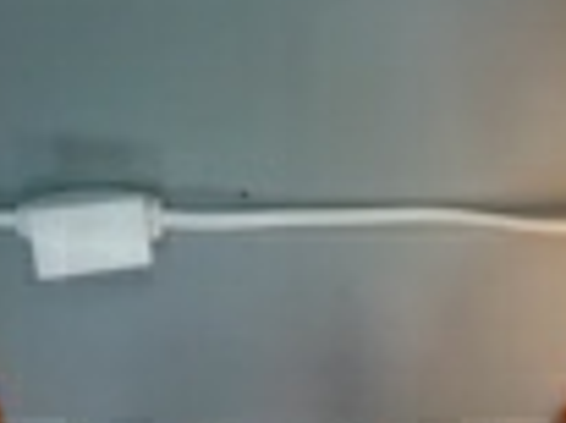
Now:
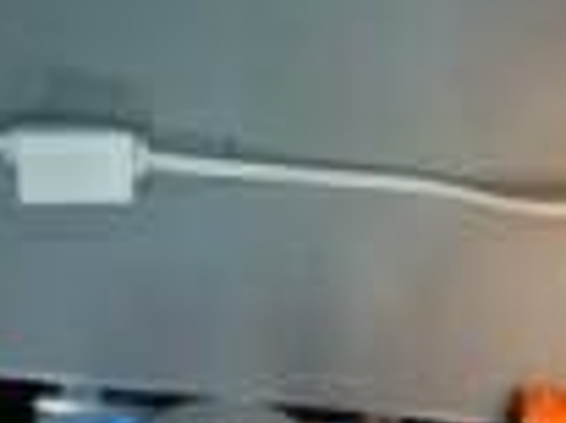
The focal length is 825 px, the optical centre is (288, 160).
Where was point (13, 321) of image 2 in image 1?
[48, 390]
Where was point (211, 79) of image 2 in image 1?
[215, 132]
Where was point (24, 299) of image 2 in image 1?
[56, 368]
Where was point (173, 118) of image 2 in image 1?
[181, 175]
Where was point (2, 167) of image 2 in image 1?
[18, 241]
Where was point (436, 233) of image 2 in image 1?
[462, 261]
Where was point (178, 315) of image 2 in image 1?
[210, 369]
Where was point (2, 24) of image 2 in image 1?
[3, 102]
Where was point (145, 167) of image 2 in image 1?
[160, 228]
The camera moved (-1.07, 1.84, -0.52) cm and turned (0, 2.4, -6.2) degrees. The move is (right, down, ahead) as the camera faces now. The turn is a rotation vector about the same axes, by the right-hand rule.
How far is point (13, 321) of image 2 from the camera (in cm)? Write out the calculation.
Match in image 1: (48, 390)
Lens distortion: small
With the camera's turn undone = (48, 390) rotated by (0, -2.4, 6.2) degrees = (-14, 364)
Shift in y = 364 - 321 = 43 px
Pixels from centre = 364 - 160 = 204 px
Depth = (focal length × move down - pixels from centre × move ahead) / shift = (825 × 1.84 - 204 × (-0.52)) / 43 = (1518 - (-106.08)) / 43 = 1624.08 / 43 = 37.8 cm
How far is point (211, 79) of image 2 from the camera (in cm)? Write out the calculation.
Match in image 1: (215, 132)
Lens distortion: small
With the camera's turn undone = (215, 132) rotated by (0, -2.4, 6.2) degrees = (184, 122)
Shift in y = 122 - 79 = 43 px
Pixels from centre = 122 - 160 = -38 px
Depth = (focal length × move down - pixels from centre × move ahead) / shift = (825 × 1.84 - (-38) × (-0.52)) / 43 = (1518 - 19.76) / 43 = 1498.24 / 43 = 34.8 cm
